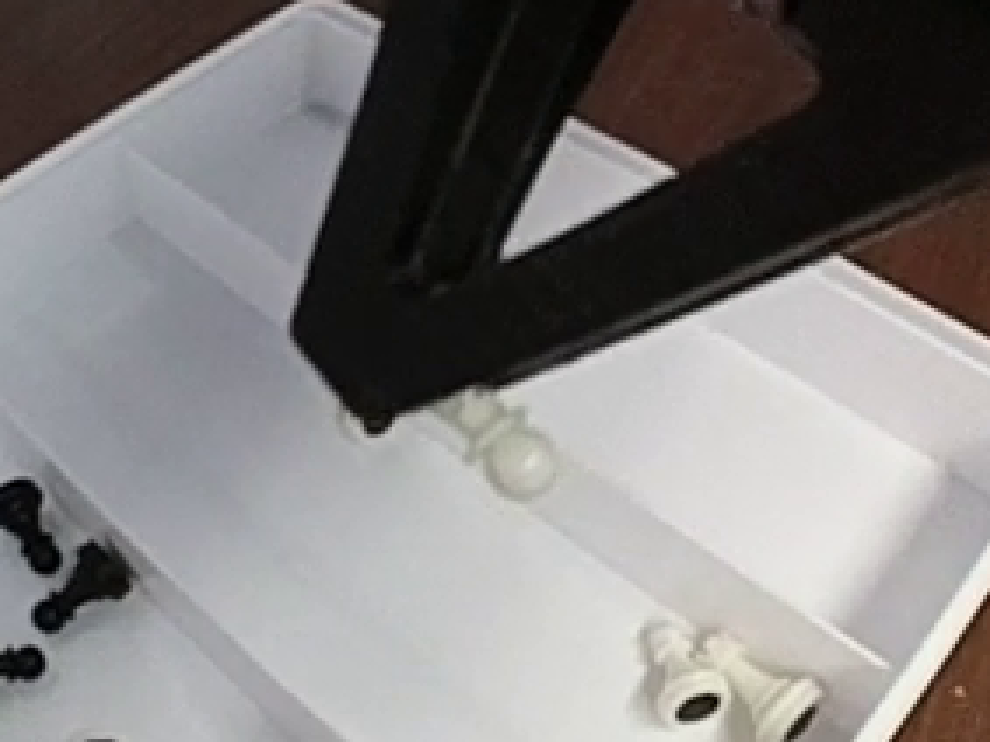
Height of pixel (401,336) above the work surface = 15.6 centimeters.
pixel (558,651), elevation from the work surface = 0.0 centimeters.
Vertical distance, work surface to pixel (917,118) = 19.2 centimeters.
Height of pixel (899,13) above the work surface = 19.8 centimeters.
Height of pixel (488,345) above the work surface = 15.9 centimeters.
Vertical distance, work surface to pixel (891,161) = 18.8 centimeters.
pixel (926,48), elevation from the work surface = 19.6 centimeters.
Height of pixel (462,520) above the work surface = 0.0 centimeters.
